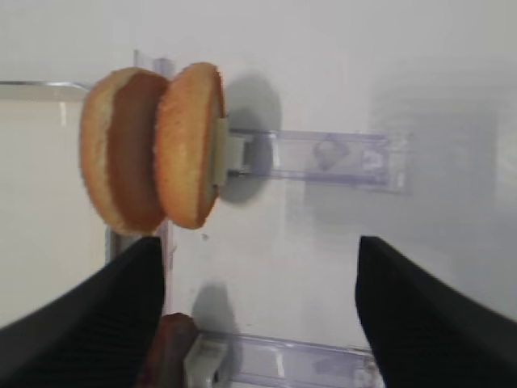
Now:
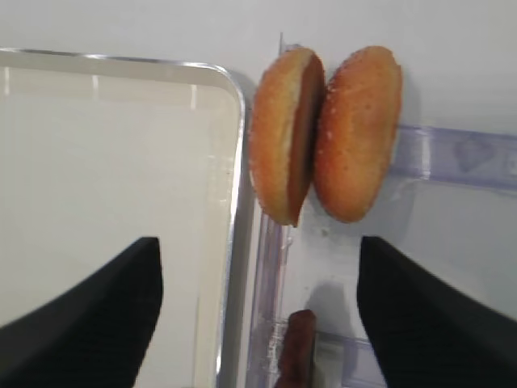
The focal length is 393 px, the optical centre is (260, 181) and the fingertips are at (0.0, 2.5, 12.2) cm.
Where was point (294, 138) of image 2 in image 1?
[110, 156]
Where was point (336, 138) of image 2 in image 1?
[157, 153]
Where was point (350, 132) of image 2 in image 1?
[165, 146]
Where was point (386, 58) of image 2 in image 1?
[202, 75]
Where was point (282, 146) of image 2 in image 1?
[98, 164]
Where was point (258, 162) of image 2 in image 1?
[86, 180]
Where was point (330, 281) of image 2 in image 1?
[214, 282]
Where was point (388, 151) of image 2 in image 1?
[202, 162]
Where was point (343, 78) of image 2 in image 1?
[167, 94]
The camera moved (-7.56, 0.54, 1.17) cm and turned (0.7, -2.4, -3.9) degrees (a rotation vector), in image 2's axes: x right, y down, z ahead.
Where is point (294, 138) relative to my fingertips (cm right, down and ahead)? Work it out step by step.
In image 1: (110, 156)
Lens distortion: small
Corrected for the turn = (110, 156) rotated by (-0.7, 2.4, 3.9) degrees = (131, 152)
Shift in x = 131 - 294 = -163 px
Pixels from centre = 131 - 260 = -129 px
Depth = (focal length × move right - pixels from centre × move ahead) / shift = (393 × (-7.56) - (-129) × 1.17) / (-163) = (-2971.08 - (-150.93)) / (-163) = -2820.15 / (-163) = 17.3 cm
Right of the camera = (x - centre x) × depth / focal length = (294 - 260) × 17.3 / 393 = 1.5 cm
Down from the camera = (y - centre y) × depth / focal length = (138 - 181) × 17.3 / 393 = -1.9 cm
Offset = (right, down, depth) - fingertips = (1.5, -1.9, 17.3) - (0.0, 2.5, 12.2) = (1.5, -4.4, 5.1) cm
Between the fingers? no
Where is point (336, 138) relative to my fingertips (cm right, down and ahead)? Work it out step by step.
In image 1: (157, 153)
Lens distortion: small
Corrected for the turn = (157, 153) rotated by (-0.7, 2.4, 3.9) degrees = (176, 152)
Shift in x = 176 - 336 = -160 px
Pixels from centre = 176 - 260 = -84 px
Depth = (focal length × move right - pixels from centre × move ahead) / shift = (393 × (-7.56) - (-84) × 1.17) / (-160) = (-2971.08 - (-98.28)) / (-160) = -2872.8 / (-160) = 18.0 cm
Right of the camera = (x - centre x) × depth / focal length = (336 - 260) × 18.0 / 393 = 3.5 cm
Down from the camera = (y - centre y) × depth / focal length = (138 - 181) × 18.0 / 393 = -2.0 cm
Offset = (right, down, depth) - fingertips = (3.5, -2.0, 18.0) - (0.0, 2.5, 12.2) = (3.5, -4.5, 5.8) cm
Between the fingers? no
